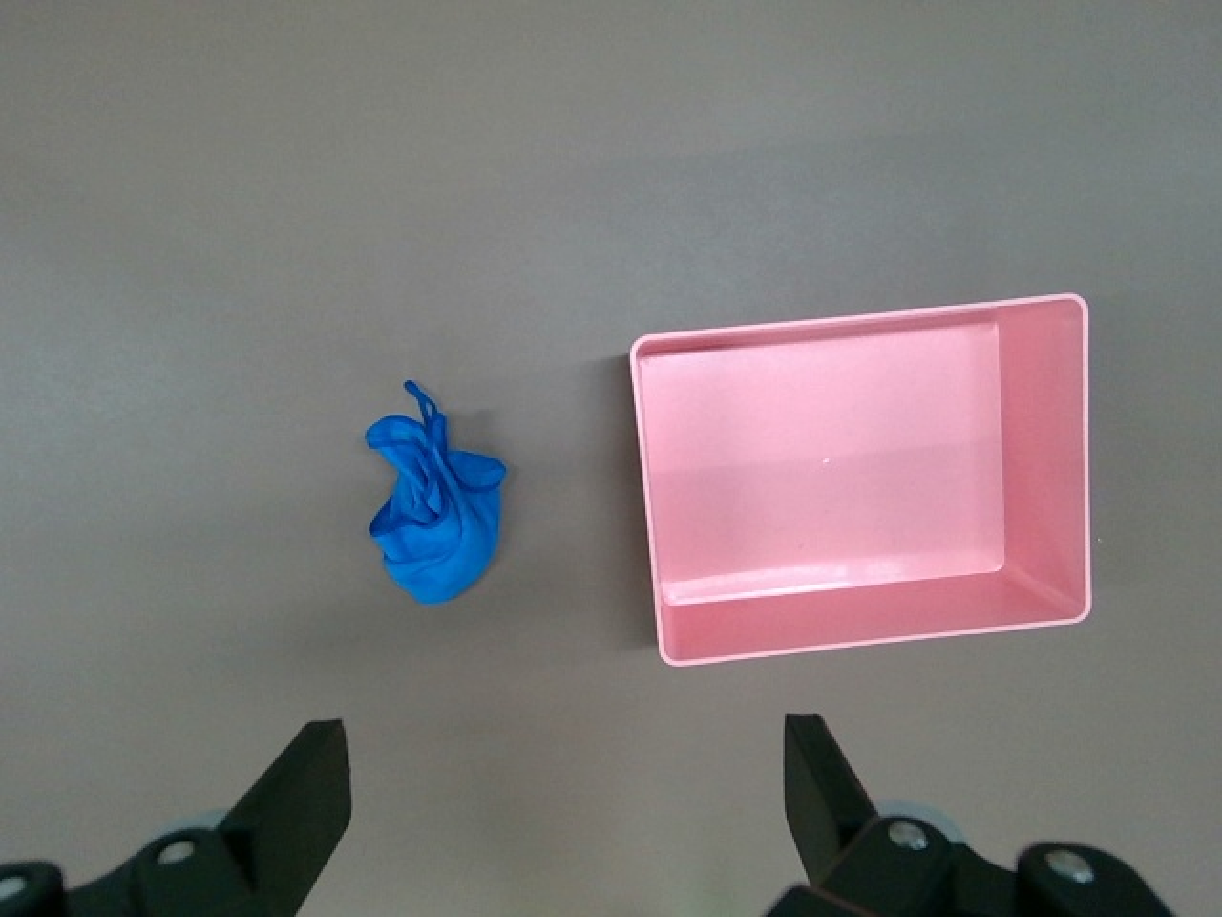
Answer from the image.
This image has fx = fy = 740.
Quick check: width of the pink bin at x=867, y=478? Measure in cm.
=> Just about 33.7 centimeters.
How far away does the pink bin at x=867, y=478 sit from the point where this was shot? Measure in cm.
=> Roughly 62.5 centimeters.
